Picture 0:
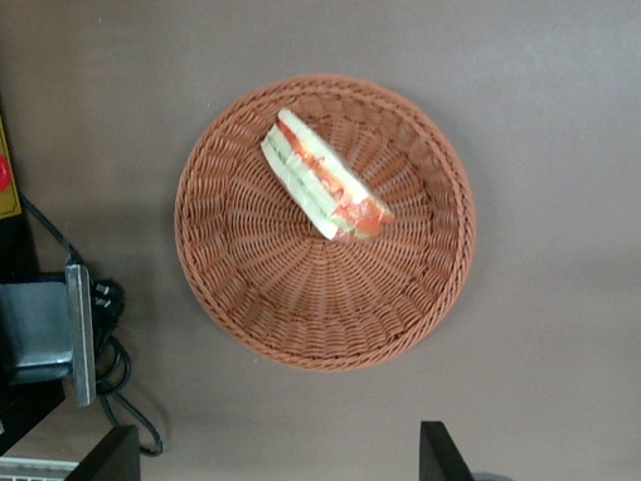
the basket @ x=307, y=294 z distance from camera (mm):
537
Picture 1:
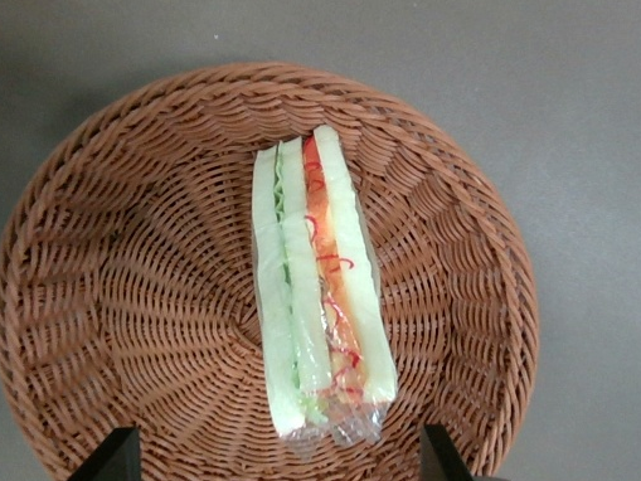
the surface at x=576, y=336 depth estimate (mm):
308
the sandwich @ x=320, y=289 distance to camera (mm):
206
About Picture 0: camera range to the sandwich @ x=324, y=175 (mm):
413
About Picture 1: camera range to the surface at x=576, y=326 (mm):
307
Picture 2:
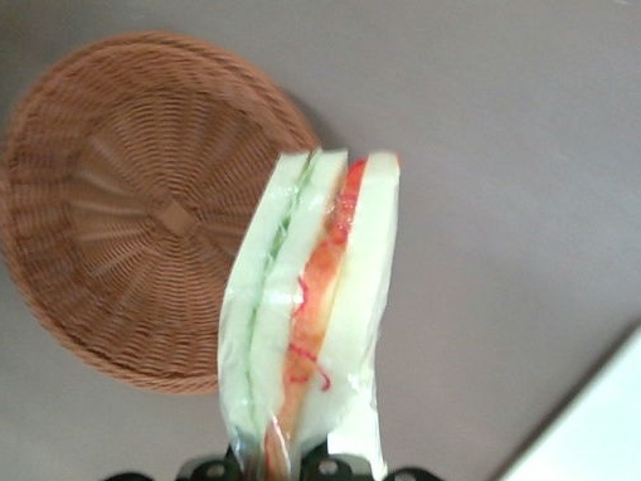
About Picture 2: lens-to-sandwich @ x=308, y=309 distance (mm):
149
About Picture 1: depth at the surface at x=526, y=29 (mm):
276
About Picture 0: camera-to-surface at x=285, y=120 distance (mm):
469
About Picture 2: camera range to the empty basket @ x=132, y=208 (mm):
444
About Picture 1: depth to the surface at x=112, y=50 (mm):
293
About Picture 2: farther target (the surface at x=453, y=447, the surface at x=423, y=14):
surface at x=453, y=447
